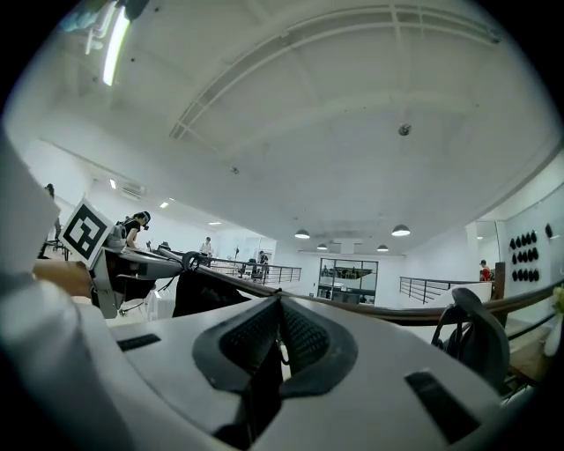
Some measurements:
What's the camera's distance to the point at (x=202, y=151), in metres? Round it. I'd say 2.48 metres.
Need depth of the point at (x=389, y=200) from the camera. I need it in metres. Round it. 3.14 metres.
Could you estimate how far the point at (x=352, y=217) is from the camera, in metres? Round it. I'd estimate 4.41 metres.
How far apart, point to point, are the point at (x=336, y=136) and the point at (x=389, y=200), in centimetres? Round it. That's roughly 249 centimetres.
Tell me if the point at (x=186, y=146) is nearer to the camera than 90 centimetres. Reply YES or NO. NO
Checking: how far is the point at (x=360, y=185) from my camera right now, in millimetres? Roughly 3002 millimetres from the viewpoint.
